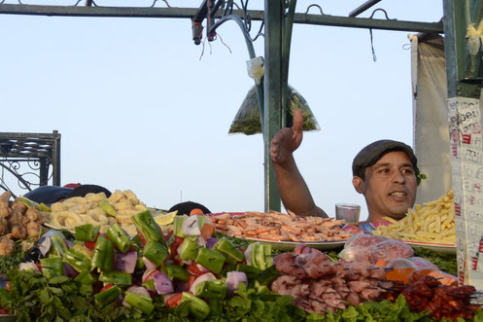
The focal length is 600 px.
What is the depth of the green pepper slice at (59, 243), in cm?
221.1
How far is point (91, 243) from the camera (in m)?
2.096
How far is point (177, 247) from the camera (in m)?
2.104
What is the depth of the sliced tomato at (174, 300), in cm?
197.3
